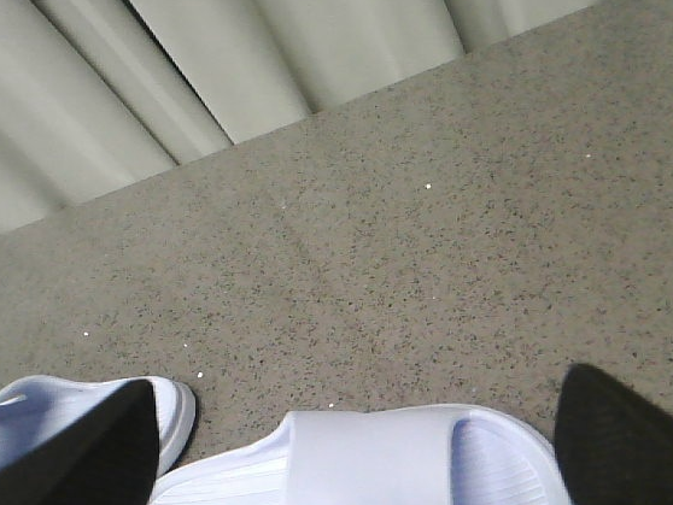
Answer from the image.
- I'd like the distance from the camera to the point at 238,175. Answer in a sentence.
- The range from the camera to the point at 238,175 is 609 mm.
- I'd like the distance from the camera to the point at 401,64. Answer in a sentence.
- The range from the camera to the point at 401,64 is 586 mm.
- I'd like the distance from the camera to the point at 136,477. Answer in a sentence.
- The range from the camera to the point at 136,477 is 102 mm.
